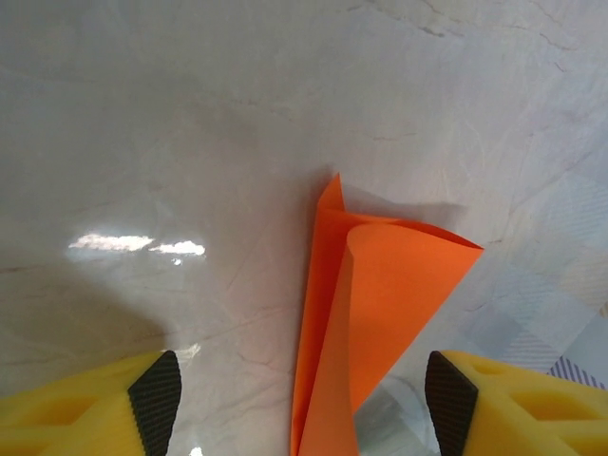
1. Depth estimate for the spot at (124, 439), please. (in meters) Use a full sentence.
The spot at (124, 439) lies at roughly 0.066 m from the camera.
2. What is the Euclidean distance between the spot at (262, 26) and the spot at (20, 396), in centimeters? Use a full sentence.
Measured point to point, the spot at (262, 26) and the spot at (20, 396) are 8.1 cm apart.
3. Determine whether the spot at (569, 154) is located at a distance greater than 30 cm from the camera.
Nope.
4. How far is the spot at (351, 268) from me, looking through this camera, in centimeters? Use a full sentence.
The distance between the lens and the spot at (351, 268) is 10.3 cm.
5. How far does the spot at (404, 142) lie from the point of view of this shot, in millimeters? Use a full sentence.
The spot at (404, 142) has a depth from the camera of 105 mm.
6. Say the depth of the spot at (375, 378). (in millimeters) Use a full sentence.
The depth of the spot at (375, 378) is 166 mm.
